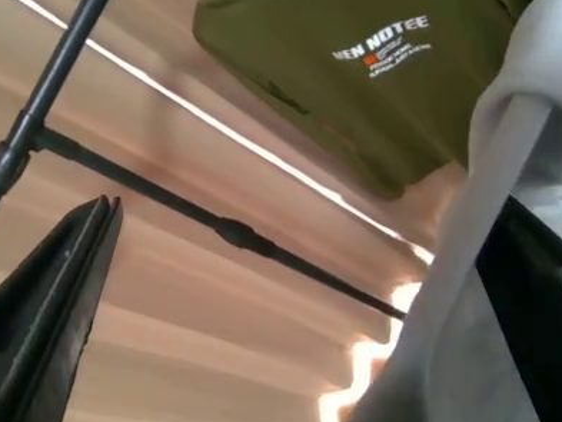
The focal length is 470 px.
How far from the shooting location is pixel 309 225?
1.066 metres

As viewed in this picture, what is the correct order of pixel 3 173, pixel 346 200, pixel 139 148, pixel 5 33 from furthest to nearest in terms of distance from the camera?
pixel 346 200 → pixel 139 148 → pixel 5 33 → pixel 3 173

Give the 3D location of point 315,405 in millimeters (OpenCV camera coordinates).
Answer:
(100, 579, 1371)

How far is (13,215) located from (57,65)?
36.3 centimetres

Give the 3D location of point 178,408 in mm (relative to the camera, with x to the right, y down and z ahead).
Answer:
(-242, 460, 1055)

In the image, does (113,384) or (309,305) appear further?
(309,305)

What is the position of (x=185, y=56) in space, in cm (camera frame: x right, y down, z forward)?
(-15.7, -25.0, 75.5)

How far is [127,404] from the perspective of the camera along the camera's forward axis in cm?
96.8

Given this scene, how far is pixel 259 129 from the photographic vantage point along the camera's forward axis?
887mm

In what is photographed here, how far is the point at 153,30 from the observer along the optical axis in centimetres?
71.2

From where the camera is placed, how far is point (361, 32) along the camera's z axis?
65.5cm

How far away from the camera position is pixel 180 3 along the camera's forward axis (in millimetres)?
721

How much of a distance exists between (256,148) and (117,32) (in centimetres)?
32.6

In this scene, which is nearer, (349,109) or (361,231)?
(349,109)

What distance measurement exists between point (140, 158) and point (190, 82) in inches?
6.09

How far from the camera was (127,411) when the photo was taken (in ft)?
3.192

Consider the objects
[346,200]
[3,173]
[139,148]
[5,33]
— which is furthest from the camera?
[346,200]

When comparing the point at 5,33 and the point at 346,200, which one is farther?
the point at 346,200

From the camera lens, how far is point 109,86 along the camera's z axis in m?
0.713

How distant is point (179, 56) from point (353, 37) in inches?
10.90

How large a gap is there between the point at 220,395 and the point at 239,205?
50.6 cm

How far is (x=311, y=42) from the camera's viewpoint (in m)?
0.699

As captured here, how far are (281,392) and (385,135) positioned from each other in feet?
2.491
